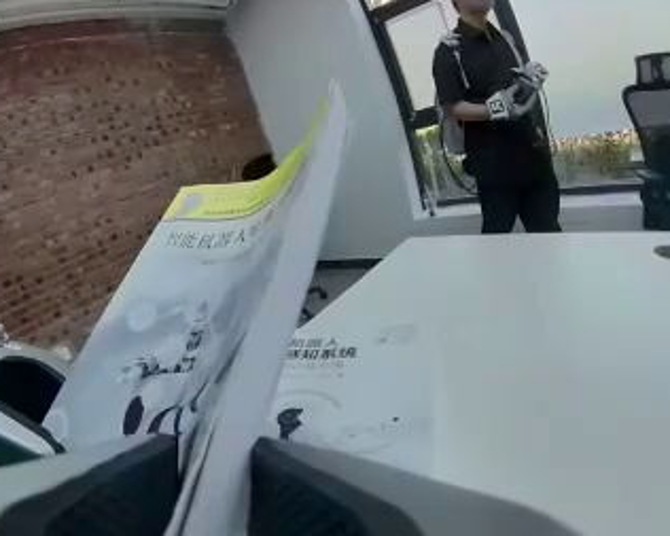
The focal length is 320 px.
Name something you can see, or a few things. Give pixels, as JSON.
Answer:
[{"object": "table", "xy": [592, 354]}]

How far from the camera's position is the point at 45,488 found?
0.149ft

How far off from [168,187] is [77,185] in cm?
63.8

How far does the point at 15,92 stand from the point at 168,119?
1.049 metres

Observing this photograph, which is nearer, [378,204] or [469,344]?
[469,344]

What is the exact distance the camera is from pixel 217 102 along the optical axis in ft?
7.595

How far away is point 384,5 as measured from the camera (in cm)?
206.8

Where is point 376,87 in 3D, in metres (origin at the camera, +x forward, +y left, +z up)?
(2.249, -0.357, 1.281)

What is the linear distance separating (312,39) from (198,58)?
3.012ft

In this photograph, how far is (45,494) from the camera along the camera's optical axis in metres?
0.044

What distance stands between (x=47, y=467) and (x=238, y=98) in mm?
2965

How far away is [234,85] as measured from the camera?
2465 mm

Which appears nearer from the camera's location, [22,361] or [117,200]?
[22,361]

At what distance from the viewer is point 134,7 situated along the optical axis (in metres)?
1.574

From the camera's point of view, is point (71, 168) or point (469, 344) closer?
point (469, 344)

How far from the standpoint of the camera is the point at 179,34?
79.46 inches

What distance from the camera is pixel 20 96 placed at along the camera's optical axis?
1108 millimetres

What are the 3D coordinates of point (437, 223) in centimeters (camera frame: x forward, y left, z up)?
(241.0, -74.5, 31.6)
